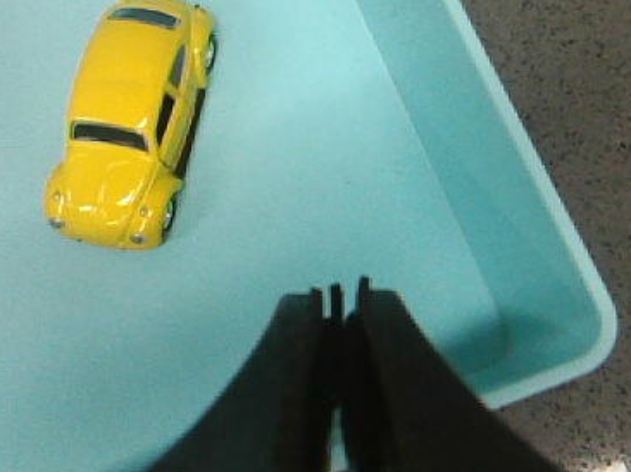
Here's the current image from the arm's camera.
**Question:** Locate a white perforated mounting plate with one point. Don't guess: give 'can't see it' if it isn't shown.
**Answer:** can't see it

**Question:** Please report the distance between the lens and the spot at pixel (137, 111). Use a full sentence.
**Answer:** The range from the camera to the spot at pixel (137, 111) is 30.3 cm.

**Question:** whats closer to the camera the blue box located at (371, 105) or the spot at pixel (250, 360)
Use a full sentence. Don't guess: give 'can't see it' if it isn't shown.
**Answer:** Comparing the blue box located at (371, 105) with the spot at pixel (250, 360), the nearer to the camera is the spot at pixel (250, 360).

